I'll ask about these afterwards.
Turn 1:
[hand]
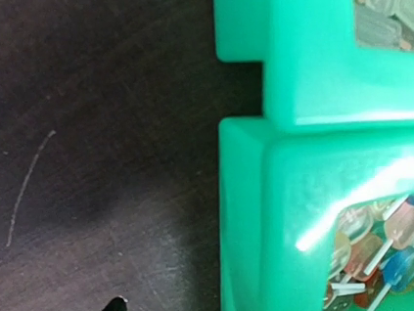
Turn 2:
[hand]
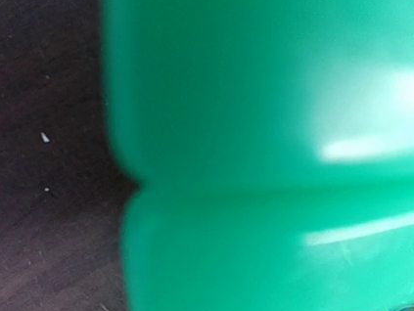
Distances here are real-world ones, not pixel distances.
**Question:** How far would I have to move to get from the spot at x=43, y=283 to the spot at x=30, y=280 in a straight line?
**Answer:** 0.7 centimetres

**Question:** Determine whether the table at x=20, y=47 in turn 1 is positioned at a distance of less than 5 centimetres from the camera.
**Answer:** no

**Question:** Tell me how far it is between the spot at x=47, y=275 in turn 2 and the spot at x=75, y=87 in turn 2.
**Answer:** 8.5 centimetres

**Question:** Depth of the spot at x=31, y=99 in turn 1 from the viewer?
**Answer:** 10.3 centimetres

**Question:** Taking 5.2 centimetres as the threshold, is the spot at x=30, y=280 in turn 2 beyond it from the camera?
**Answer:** yes

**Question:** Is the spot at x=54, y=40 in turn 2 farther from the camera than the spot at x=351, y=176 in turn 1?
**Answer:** yes

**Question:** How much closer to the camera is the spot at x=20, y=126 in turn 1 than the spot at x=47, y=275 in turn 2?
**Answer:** 2.7 centimetres

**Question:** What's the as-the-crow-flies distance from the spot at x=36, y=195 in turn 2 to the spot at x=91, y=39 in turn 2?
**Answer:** 6.8 centimetres

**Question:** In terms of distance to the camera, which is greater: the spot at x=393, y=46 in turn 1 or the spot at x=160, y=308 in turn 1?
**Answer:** the spot at x=160, y=308 in turn 1

